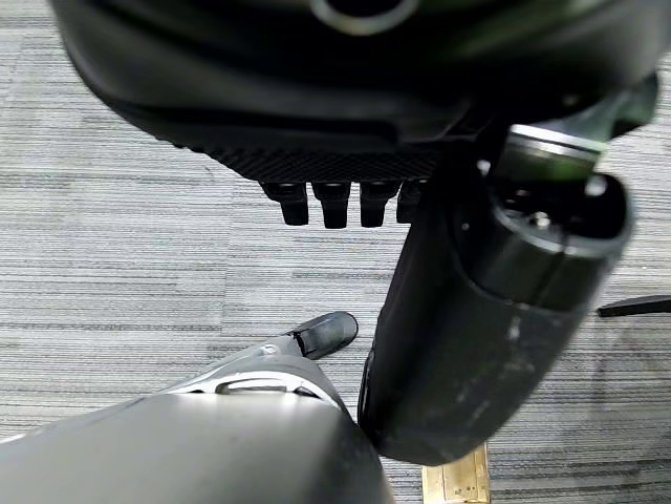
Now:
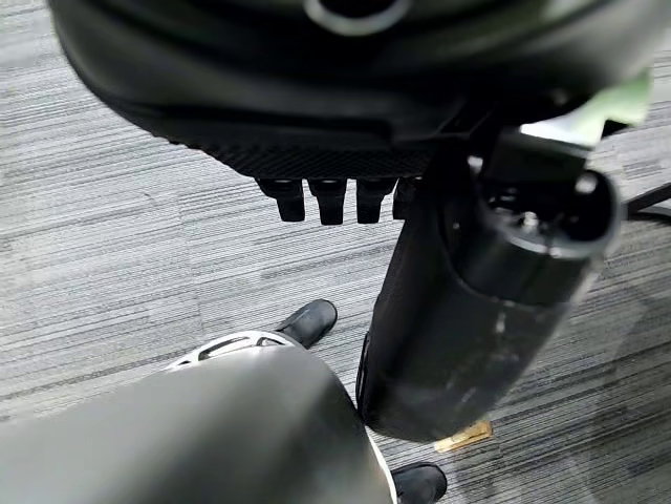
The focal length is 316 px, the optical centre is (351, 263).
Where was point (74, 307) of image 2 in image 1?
[110, 257]
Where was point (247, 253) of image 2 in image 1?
[286, 248]
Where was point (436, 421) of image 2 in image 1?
on the gripper
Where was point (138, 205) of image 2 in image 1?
[197, 177]
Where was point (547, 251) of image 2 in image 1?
on the gripper
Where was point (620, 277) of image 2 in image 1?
[666, 373]
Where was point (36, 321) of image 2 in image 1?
[71, 261]
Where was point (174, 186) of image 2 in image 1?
hidden
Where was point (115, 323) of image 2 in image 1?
[143, 283]
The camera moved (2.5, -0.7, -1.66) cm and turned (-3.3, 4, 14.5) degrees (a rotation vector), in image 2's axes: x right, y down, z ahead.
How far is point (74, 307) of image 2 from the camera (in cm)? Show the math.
In image 1: (110, 257)
Lens distortion: small
Corrected for the turn = (110, 257) rotated by (3.3, -4, -14.5) degrees = (78, 305)
Parallax in x = 78 − 74 = 4 px, too small to triangulate
Estimated depth ≈ 57.5 cm
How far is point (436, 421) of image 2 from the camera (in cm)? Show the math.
In image 1: it moves with the camera, so can't triangulate
Estimated depth ≈ 7.8 cm
